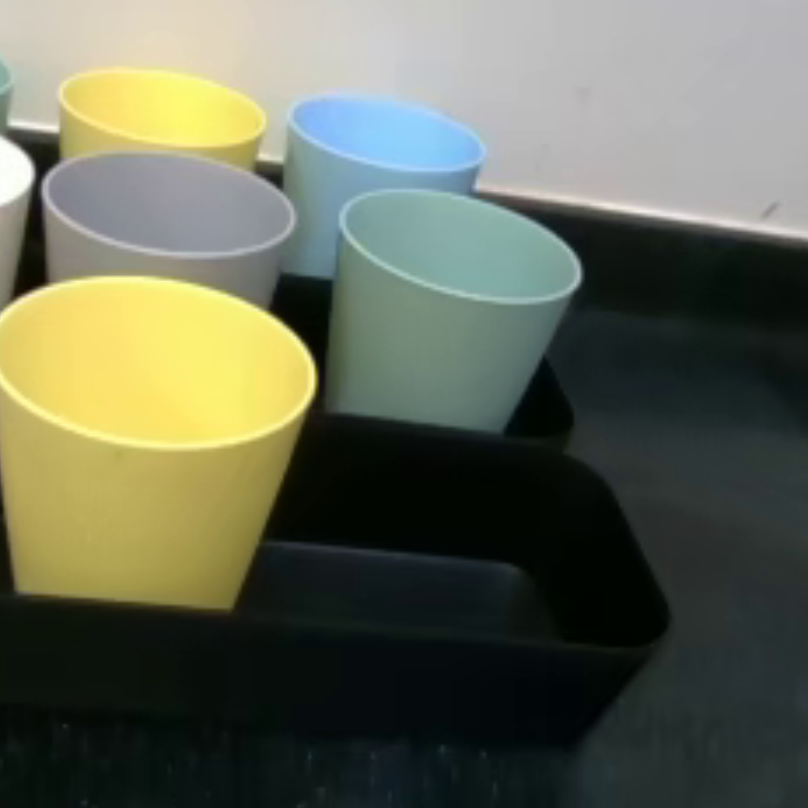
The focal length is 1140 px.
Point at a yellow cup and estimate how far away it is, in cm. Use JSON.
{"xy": [148, 369], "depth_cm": 29.9}
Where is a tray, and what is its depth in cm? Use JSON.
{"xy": [487, 652], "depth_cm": 28.0}
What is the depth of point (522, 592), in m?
0.354
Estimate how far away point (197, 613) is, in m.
0.268
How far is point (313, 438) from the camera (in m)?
0.335
